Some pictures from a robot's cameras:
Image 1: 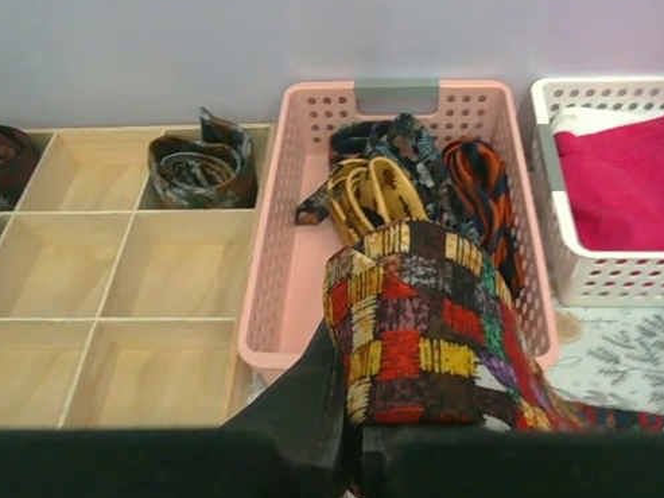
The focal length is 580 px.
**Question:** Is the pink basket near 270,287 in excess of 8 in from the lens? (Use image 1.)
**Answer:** yes

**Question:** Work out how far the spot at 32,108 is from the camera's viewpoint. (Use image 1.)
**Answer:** 23.8 in

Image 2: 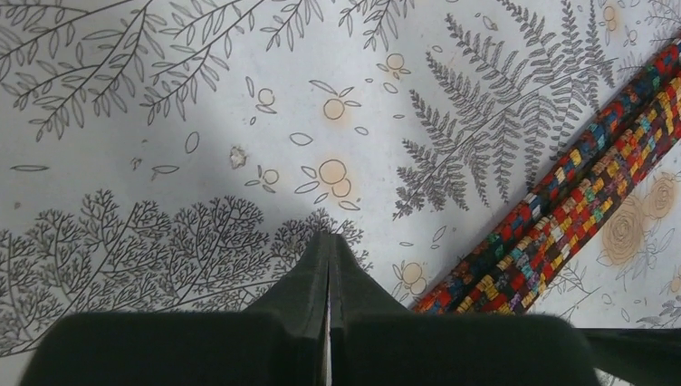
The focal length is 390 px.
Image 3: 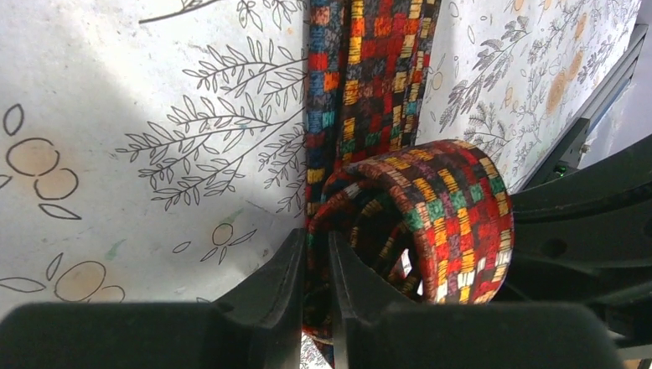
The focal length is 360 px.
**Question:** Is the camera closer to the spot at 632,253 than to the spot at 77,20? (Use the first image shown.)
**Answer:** yes

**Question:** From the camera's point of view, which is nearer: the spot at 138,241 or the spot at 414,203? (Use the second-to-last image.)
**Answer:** the spot at 138,241

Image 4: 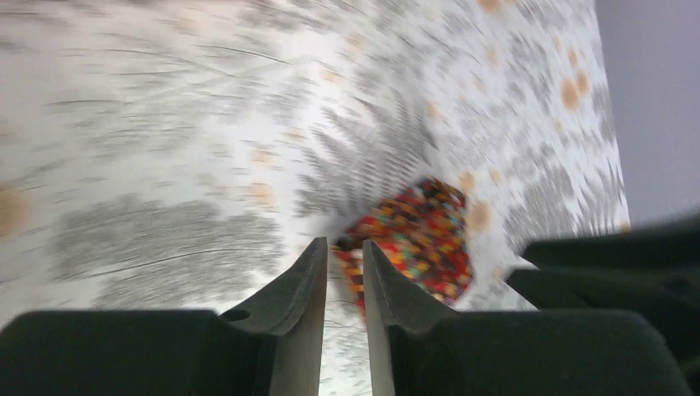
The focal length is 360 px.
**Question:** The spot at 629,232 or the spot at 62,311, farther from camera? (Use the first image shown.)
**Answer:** the spot at 62,311

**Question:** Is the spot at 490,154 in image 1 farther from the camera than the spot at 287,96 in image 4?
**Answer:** yes

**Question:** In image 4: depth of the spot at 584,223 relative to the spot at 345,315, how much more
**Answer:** 7.5 in

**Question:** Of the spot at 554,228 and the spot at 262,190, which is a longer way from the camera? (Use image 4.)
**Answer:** the spot at 554,228

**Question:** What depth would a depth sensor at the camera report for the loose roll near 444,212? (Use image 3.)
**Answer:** 4.7 in

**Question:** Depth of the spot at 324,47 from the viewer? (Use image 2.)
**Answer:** 5.7 in

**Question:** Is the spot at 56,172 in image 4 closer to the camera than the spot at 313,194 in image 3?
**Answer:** no

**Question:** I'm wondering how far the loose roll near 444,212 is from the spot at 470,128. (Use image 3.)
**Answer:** 5.1 in

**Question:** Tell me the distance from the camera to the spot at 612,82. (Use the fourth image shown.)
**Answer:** 20.9 in

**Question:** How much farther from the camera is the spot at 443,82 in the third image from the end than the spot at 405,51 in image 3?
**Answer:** 1.0 in

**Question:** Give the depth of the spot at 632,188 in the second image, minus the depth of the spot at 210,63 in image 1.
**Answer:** -13.0 in

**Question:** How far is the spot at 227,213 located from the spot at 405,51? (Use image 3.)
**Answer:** 3.7 in

